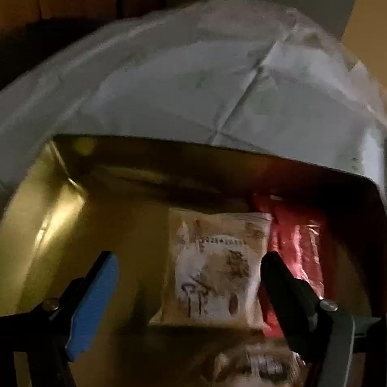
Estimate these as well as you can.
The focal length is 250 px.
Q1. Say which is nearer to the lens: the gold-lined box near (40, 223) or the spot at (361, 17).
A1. the gold-lined box near (40, 223)

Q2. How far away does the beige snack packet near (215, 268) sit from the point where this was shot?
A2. 0.15 meters

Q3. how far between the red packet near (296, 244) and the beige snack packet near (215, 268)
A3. 0.07 meters

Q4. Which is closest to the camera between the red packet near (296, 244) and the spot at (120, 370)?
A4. the spot at (120, 370)

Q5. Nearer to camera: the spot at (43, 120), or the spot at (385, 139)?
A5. the spot at (43, 120)

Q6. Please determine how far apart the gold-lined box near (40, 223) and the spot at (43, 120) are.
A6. 0.14 meters

